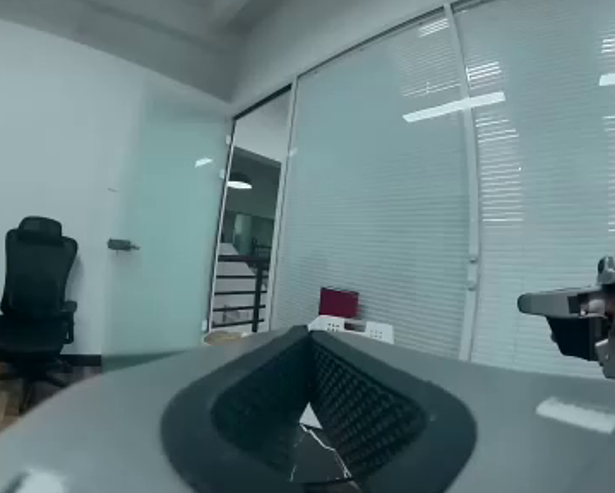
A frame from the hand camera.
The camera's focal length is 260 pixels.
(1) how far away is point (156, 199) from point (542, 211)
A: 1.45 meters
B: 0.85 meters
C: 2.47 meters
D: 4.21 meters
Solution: C
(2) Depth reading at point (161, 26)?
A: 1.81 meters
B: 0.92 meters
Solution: A
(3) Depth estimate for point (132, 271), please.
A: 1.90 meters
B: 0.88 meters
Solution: A
